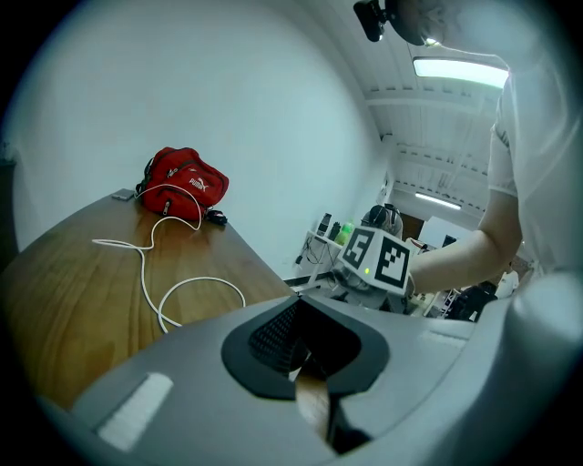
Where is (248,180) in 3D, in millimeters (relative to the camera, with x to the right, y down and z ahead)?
(-309, -341, 866)

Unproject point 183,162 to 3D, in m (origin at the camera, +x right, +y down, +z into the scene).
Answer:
(-0.468, -0.292, 0.453)

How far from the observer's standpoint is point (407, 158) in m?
2.229

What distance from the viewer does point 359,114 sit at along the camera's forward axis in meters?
1.365

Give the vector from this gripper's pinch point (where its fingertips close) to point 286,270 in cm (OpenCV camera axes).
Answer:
(-9.7, 38.9, 139.8)

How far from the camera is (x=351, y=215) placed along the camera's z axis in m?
2.076

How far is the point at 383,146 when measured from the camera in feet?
6.649

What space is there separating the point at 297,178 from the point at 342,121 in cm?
91.4

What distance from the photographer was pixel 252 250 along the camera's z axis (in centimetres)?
48.0

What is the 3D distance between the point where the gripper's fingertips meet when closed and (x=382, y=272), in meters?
0.089

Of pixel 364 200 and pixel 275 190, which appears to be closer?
pixel 275 190

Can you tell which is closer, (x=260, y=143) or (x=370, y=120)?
(x=260, y=143)

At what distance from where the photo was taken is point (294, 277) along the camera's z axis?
1.657m

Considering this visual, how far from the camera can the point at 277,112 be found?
78.4 cm

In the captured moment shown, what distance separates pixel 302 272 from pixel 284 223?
2.563 feet

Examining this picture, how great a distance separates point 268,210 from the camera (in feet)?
3.494

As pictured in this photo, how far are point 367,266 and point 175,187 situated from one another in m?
0.633

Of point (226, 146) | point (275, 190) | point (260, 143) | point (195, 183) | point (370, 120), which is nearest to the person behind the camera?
point (195, 183)

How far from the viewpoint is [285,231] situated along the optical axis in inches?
50.35

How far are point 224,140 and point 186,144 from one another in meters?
0.215

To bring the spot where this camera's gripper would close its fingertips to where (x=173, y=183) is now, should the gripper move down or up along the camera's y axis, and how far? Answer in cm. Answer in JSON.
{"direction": "up", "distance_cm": 23.9}

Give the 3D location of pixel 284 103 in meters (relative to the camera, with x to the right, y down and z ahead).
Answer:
(-0.070, -0.930, 0.780)

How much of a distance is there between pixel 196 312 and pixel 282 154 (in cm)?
106.0

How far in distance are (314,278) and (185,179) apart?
1.672 m

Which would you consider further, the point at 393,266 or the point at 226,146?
the point at 226,146

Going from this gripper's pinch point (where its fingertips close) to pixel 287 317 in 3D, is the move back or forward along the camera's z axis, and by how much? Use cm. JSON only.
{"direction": "back", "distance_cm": 2.2}

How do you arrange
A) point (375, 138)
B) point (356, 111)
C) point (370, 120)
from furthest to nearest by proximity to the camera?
point (375, 138) > point (370, 120) > point (356, 111)
